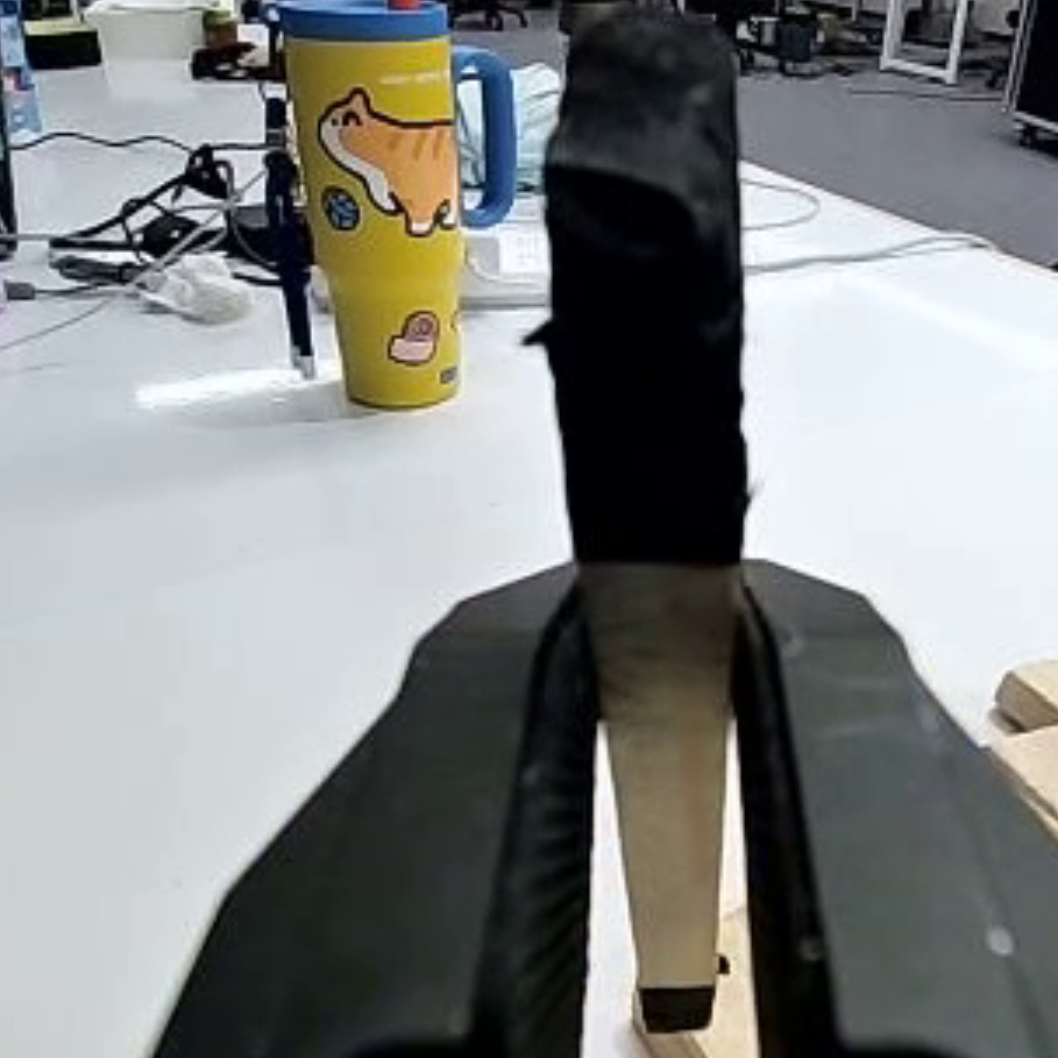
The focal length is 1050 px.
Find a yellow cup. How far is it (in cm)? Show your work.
Location: (375, 71)
Opposite edges: (388, 8), (446, 398)
Span in the image = sqrt((446 - 388)**2 + (398 - 8)**2) = 394 px
Actual span ~ 20.4 cm
Depth = focal length * actual span / span in the image = 1050 * 20.4 / 394 = 54.4 cm
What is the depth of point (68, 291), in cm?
75.2
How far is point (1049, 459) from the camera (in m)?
0.57
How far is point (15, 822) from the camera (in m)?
0.34
